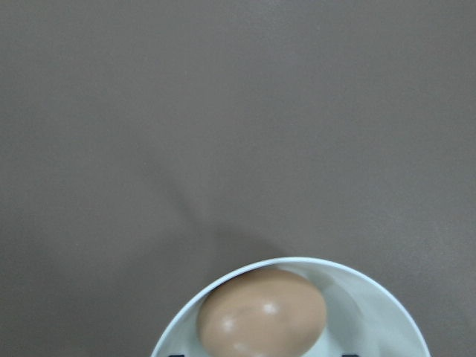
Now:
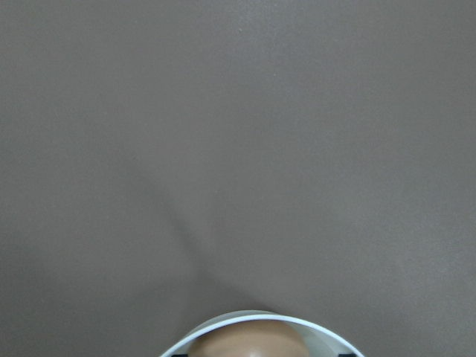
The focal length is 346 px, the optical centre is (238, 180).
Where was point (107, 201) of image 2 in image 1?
[144, 146]
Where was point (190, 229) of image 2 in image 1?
[226, 179]
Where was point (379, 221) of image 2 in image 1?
[415, 182]
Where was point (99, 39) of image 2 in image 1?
out of view
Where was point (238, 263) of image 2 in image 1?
[271, 215]
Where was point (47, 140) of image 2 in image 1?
[87, 80]
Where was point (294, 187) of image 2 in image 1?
[331, 143]
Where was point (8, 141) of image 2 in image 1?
[48, 79]
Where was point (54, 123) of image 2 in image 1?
[94, 64]
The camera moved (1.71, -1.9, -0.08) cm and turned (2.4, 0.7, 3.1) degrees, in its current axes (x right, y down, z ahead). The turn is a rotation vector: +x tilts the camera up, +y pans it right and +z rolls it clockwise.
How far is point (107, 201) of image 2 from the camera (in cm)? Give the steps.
In image 1: (144, 146)
Lens distortion: small
Without the rotation = (144, 146) rotated by (-2.4, -0.7, -3.1) degrees = (138, 166)
Disparity in y = 166 - 201 = -35 px
Pixels from centre = 166 - 180 = -14 px
Depth = (focal length * move down - pixels from centre * move ahead) / disparity = (346 * (-1.9) - (-14) * (-0.08)) / (-35) = (-657.4 - 1.12) / (-35) = -658.52 / (-35) = 18.8 cm
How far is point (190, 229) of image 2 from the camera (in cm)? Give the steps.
In image 1: (226, 179)
Lens distortion: small
Without the rotation = (226, 179) rotated by (-2.4, -0.7, -3.1) degrees = (222, 194)
Disparity in y = 194 - 229 = -35 px
Pixels from centre = 194 - 180 = 14 px
Depth = (focal length * move down - pixels from centre * move ahead) / disparity = (346 * (-1.9) - 14 * (-0.08)) / (-35) = (-657.4 - (-1.12)) / (-35) = -656.28 / (-35) = 18.8 cm
